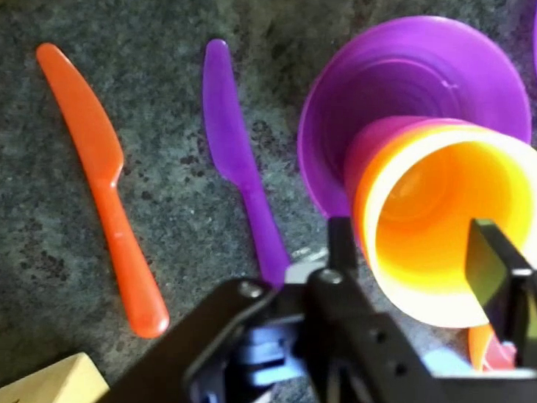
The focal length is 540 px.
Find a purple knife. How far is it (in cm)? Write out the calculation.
Location: (238, 149)
Edge pixels: (218, 171), (254, 160)
Span in the image = sqrt((254 - 218)^2 + (171 - 160)^2) = 38 px
True span ≈ 2.2 cm
Depth = focal length * true span / span in the image = 540 * 2.2 / 38 = 31.3 cm
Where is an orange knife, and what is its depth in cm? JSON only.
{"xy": [101, 173], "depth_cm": 29.7}
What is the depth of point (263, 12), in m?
0.291
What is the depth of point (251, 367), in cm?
11.6
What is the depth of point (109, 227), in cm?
30.3
